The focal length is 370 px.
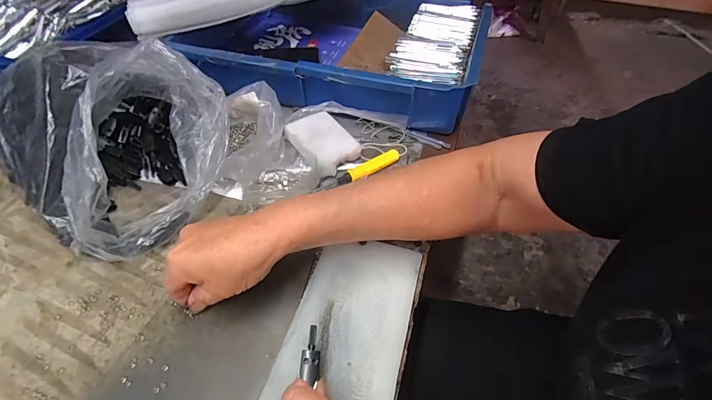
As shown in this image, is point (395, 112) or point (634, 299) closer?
point (634, 299)

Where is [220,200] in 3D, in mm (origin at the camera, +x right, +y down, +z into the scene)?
(-147, 0, 409)

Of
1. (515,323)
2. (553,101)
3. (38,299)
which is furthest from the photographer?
(553,101)

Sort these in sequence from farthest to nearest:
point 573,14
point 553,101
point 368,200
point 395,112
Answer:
point 573,14
point 553,101
point 395,112
point 368,200

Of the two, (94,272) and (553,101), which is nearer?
(94,272)

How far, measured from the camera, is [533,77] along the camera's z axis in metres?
1.643

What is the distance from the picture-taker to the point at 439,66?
1.675 feet

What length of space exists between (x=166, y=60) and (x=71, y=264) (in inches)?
8.68

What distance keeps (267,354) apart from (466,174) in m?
0.215

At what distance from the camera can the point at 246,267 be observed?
281mm

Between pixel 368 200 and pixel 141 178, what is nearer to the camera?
pixel 368 200

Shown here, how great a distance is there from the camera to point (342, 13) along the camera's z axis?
0.621 meters

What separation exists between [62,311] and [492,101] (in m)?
1.535

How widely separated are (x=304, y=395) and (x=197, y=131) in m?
0.308

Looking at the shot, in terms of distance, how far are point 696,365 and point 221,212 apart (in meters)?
0.385

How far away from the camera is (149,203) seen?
410 mm

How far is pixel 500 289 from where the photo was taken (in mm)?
1030

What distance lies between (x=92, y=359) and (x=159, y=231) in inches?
4.44

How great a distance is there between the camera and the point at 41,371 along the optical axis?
0.975ft

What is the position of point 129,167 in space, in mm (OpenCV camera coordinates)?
(-257, -37, 427)

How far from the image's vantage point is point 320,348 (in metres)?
0.301

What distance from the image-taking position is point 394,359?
11.66 inches

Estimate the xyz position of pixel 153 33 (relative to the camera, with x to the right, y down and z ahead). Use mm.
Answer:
(-269, -222, 492)
